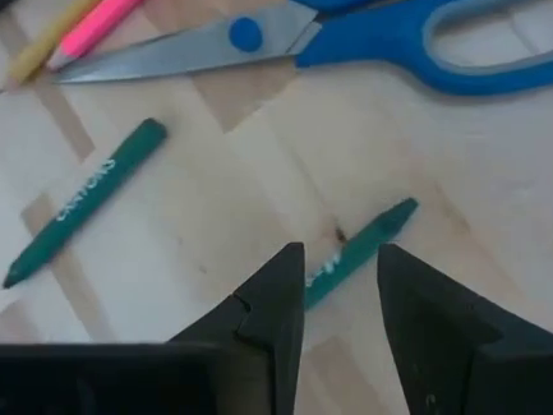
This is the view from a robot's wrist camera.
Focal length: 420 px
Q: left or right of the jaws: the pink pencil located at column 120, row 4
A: Left for the pink pencil located at column 120, row 4.
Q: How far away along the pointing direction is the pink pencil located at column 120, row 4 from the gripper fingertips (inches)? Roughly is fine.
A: Around 2 in to go.
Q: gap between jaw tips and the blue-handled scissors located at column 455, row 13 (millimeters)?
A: Something like 74 mm.
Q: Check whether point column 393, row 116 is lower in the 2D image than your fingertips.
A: No.
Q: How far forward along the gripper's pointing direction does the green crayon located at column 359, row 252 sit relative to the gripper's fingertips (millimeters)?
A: Close to 16 mm.
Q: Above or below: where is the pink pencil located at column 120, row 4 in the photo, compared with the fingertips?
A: In the photo, the pink pencil located at column 120, row 4 is above the fingertips.
